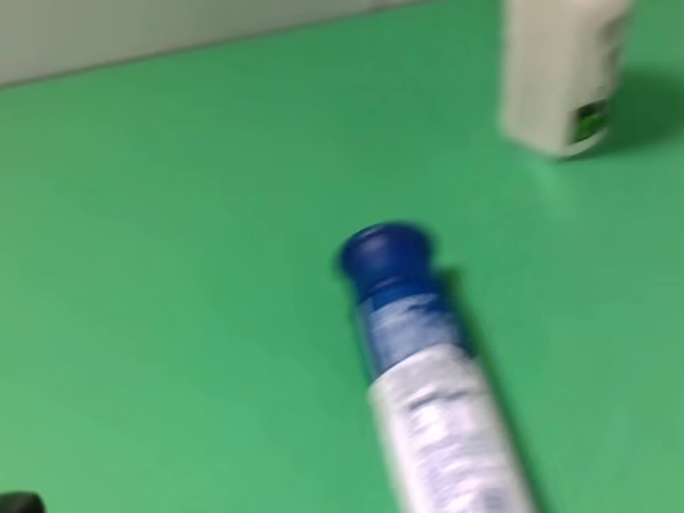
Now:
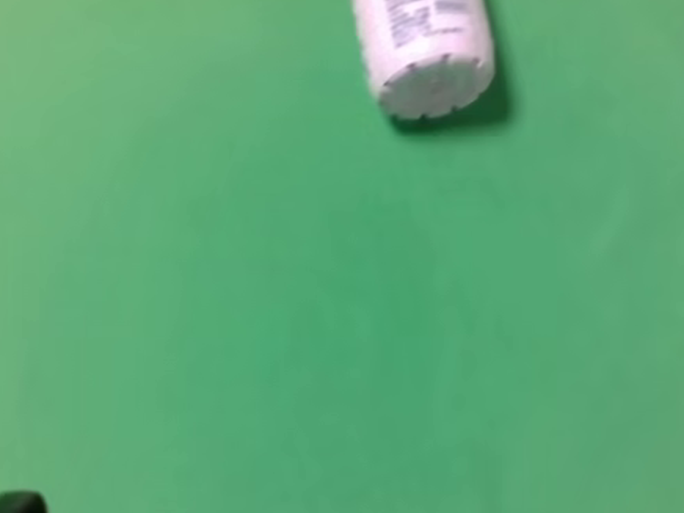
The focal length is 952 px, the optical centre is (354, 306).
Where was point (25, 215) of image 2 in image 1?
out of view
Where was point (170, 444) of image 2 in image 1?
out of view
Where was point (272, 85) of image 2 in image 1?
out of view
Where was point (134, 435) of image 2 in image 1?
out of view
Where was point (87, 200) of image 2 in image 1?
out of view
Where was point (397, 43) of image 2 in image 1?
out of view
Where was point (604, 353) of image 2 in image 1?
out of view
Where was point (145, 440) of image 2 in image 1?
out of view
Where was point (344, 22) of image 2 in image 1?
out of view
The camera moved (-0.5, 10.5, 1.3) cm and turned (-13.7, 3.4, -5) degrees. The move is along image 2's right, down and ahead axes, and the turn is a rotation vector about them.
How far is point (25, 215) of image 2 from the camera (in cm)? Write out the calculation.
Same point in image 1: out of view, so can't triangulate
Depth by eye ≈ 35.3 cm
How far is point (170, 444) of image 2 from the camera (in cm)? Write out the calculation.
Same point in image 1: out of view, so can't triangulate
Depth by eye ≈ 33.9 cm
